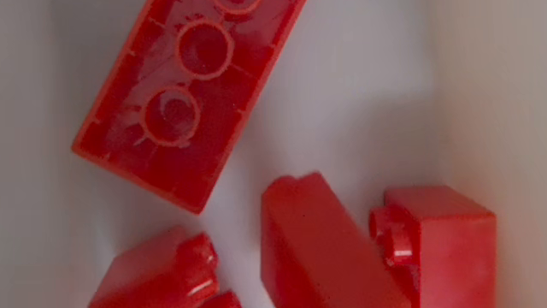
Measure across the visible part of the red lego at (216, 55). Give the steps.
Real size: about 3.1 cm
Edge pixels: (139, 17), (265, 80)
Size in pixels = sqrt((265 - 139)^2 + (80 - 17)^2) = 141 px
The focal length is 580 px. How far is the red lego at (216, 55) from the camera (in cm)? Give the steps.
Depth = focal length * real size / size in pixels = 580 * 3.1 / 141 = 12.8 cm
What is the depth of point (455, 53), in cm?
14.8
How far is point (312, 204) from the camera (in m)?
0.14
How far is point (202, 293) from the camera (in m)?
0.13
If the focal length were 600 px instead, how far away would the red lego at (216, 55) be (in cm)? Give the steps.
Depth = focal length * real size / size in pixels = 600 * 3.1 / 141 = 13.2 cm
